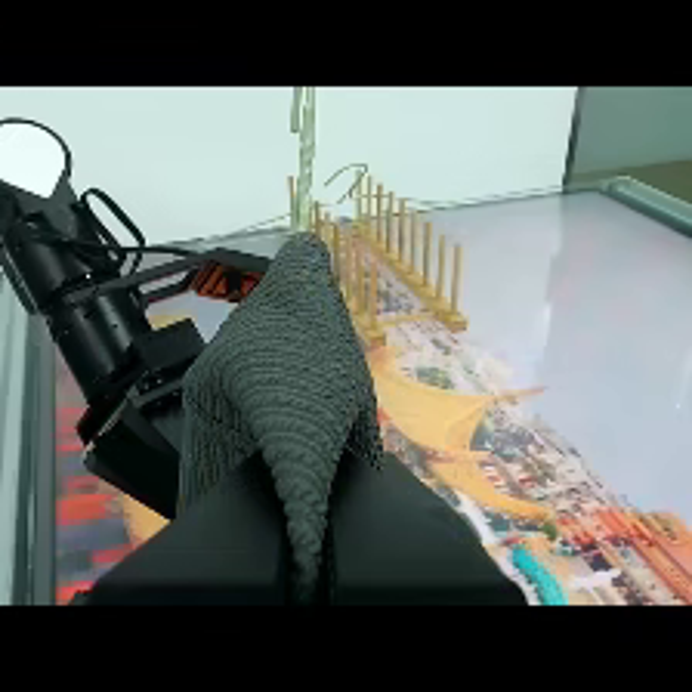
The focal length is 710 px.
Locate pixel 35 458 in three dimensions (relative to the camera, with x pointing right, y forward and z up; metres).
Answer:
(-0.262, 0.703, -0.074)

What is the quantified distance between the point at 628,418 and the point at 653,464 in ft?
0.268

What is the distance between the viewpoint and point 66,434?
0.735 meters

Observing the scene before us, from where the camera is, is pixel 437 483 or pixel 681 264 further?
pixel 681 264

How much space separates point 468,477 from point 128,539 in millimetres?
307

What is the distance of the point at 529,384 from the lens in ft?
2.613

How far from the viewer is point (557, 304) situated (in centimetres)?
98.0

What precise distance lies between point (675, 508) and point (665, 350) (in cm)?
31.0

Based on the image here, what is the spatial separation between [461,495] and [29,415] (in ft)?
1.533

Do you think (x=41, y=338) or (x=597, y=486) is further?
(x=41, y=338)

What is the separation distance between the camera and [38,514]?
63.0cm

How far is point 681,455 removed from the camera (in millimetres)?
672

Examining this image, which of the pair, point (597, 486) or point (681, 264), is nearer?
point (597, 486)

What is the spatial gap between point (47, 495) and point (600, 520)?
487 mm

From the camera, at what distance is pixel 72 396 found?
0.802m

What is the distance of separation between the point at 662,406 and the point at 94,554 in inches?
23.10

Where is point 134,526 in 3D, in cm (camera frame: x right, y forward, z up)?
(-14.2, 60.6, -12.2)

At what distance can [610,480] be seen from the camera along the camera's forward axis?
644 mm

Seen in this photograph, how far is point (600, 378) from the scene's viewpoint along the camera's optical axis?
80.3cm

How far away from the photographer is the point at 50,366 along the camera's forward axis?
86.0 centimetres

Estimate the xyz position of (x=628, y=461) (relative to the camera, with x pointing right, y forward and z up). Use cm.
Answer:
(30.8, 66.7, -7.3)
